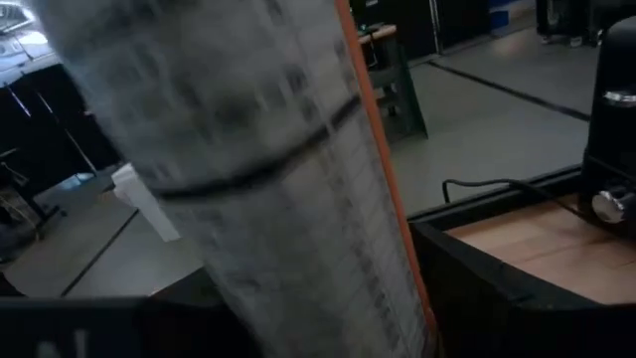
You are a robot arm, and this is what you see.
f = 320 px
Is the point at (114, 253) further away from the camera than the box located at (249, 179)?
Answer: yes
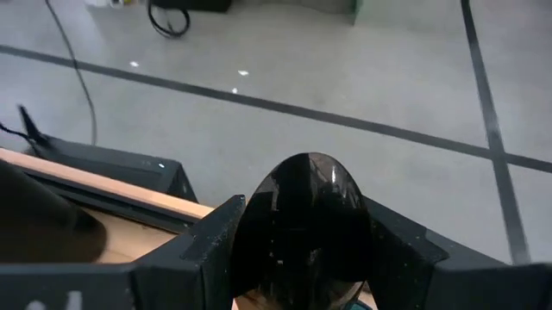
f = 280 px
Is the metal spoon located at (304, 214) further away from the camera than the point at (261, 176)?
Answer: no
